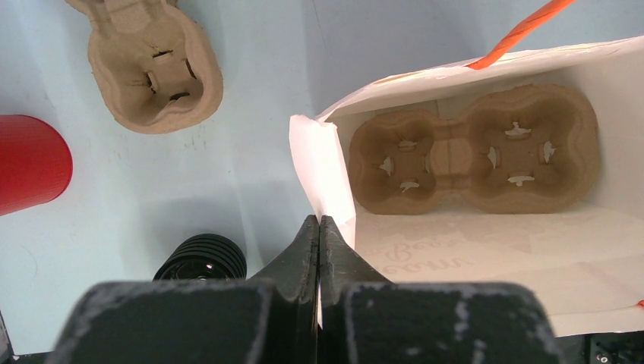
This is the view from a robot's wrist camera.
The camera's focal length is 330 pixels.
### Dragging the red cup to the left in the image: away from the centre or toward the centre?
away from the centre

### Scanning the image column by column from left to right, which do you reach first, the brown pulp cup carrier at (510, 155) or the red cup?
the red cup

